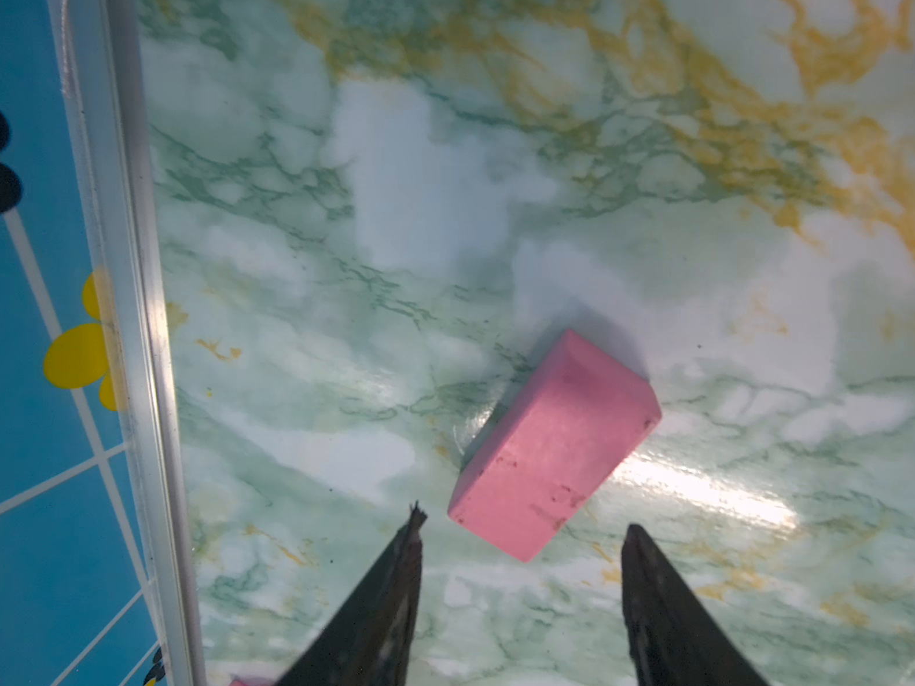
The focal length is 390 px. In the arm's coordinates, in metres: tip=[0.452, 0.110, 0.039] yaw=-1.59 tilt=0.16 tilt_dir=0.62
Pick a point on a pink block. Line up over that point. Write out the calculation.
Pink block: at (583, 414)
Spot straight below the gripper: (518, 512)
Error right in the picture ~ 0.015 m
Error up in the picture ~ 0.029 m
Picture right, in the arm's axes = (cos(yaw), sin(yaw)) = (cos(-1.59), sin(-1.59)) = (-0.019, -1.000)
Picture up, in the arm's axes = (-sin(yaw), cos(yaw)) = (1.000, -0.019)
Move = error right * picture right + error up * picture up = 0.015 * (-0.019, -1.000) + 0.029 * (1.000, -0.019) = (0.029, -0.016) m
Goal = tip + move = (0.452, 0.110) + (0.029, -0.016) = (0.481, 0.094) m
Distance to move = sqrt(0.029**2 + (-0.016)**2) = 0.033 m
Already lined up (within 0.02 m)? 0.033 >= 0.02, so no
